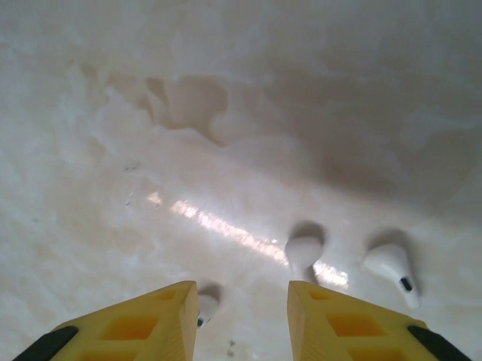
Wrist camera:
Would you mind estimating how wide the white earbud @ 303,251 is (centimetres)?
around 1.6 centimeters
Estimate the distance between the camera and the white earbud @ 303,251. Answer in centimetres.
around 13.6 centimeters
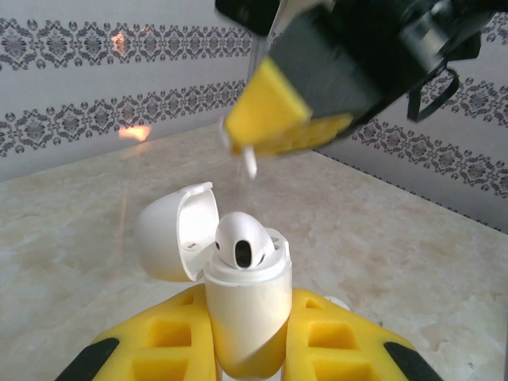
Would you mind estimating how wide the earbud is (centimetres)?
around 1.4 centimeters
Estimate the distance between the camera and the lid @ 175,228. Answer in centimetres.
around 6.6 centimeters
